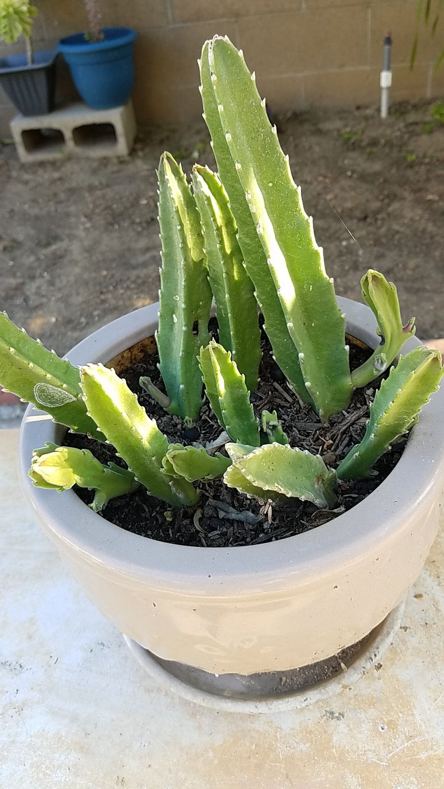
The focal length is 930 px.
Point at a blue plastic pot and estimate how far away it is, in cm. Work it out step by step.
Position in the image: (101, 66)
Edge pixels: (83, 33), (112, 106)
Span in the image = √((112 − 83)² + (106 − 33)²) = 79 px
Real span ≈ 23.3 cm
Distance = focal length × real span ÷ span in the image = 930 × 23.3 ÷ 79 = 274.3 cm
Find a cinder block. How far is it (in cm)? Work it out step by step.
Position in the image: (74, 132)
Edge pixels: (14, 139), (134, 128)
Span in the image = √((134 − 14)² + (139 − 128)²) = 121 px
Real span ≈ 37.9 cm
Distance = focal length × real span ÷ span in the image = 930 × 37.9 ÷ 121 = 291.3 cm
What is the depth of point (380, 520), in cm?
111.1
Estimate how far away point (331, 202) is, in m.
2.493
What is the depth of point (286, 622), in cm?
113.0
